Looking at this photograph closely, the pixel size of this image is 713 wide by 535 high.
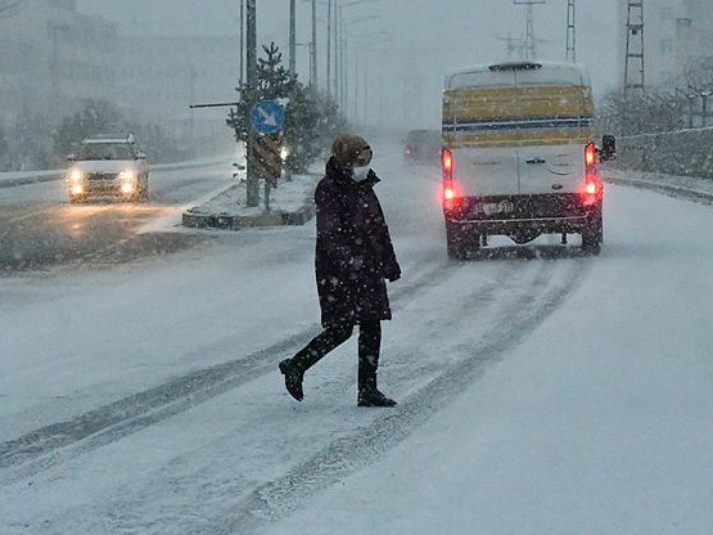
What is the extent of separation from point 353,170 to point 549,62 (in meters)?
12.4

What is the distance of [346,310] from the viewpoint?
28.2ft

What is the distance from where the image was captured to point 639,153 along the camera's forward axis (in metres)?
55.1

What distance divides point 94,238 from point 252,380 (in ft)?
50.2

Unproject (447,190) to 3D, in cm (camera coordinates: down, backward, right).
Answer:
(-103, -1994, 122)

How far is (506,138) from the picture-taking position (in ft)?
64.7

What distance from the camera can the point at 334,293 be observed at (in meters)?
8.62

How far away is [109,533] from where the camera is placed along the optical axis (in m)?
5.88

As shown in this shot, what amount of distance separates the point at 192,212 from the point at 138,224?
41.9 inches

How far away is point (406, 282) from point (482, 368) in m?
6.82

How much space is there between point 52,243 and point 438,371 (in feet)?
48.3

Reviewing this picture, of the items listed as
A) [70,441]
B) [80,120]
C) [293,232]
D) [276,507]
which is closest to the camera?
[276,507]

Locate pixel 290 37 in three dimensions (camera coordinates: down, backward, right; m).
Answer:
(-8.00, -51.95, -2.28)

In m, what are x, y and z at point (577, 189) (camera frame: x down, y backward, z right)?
(-1.04, -19.80, 2.95)

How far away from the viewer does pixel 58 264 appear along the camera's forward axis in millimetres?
20283

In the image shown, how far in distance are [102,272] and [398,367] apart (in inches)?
366

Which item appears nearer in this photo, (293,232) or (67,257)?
(67,257)

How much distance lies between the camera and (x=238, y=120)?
33.6 meters

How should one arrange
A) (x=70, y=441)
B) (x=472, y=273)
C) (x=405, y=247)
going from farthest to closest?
(x=405, y=247) > (x=472, y=273) > (x=70, y=441)

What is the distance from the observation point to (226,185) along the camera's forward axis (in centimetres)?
4578

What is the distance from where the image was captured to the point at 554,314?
1353cm

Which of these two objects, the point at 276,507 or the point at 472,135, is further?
the point at 472,135

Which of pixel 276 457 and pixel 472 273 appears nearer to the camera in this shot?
pixel 276 457
